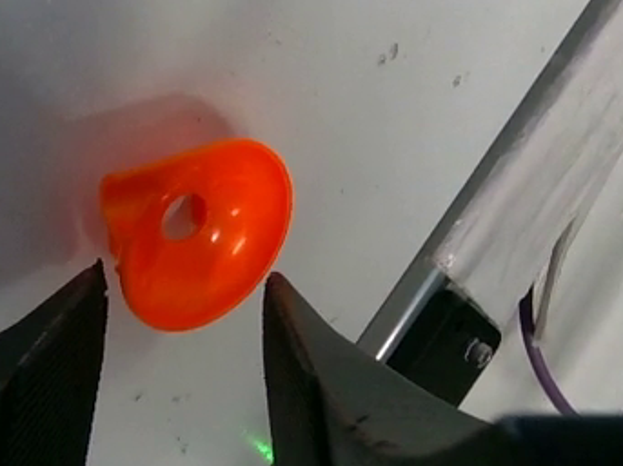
* **3D distance between the point at (x=480, y=401) and the point at (x=365, y=229) (cm):** 21.1
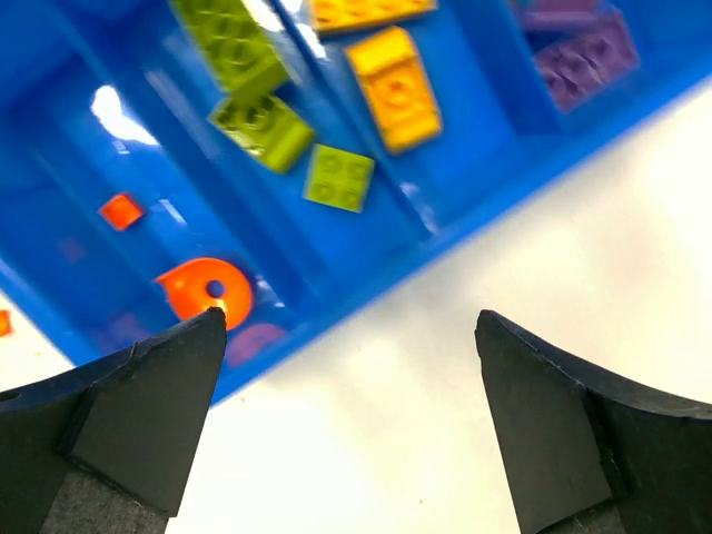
* **3D distance between the point at (x=436, y=107) and the point at (x=187, y=201) (cm):** 16.0
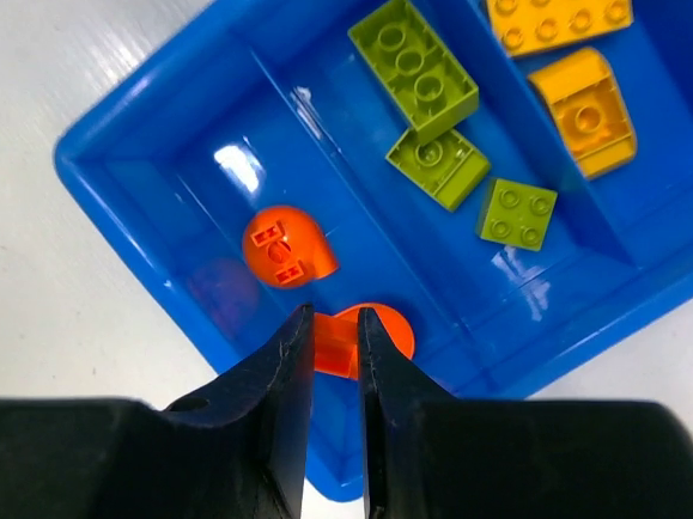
* **3D distance between the point at (x=35, y=340) and the point at (x=267, y=87) (cm):** 21.8
